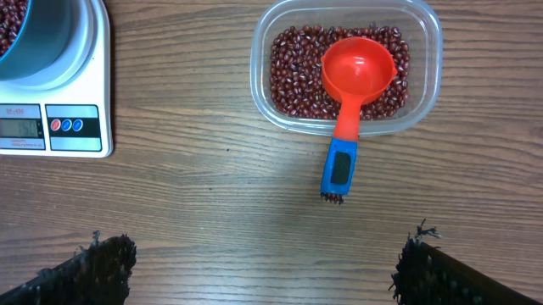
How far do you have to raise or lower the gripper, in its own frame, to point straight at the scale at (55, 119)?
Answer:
down 28 millimeters
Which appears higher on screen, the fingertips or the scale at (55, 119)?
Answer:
the scale at (55, 119)
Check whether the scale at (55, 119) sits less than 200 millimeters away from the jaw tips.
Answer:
no
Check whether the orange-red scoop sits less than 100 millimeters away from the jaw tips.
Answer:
no
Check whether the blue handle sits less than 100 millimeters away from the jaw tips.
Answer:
no
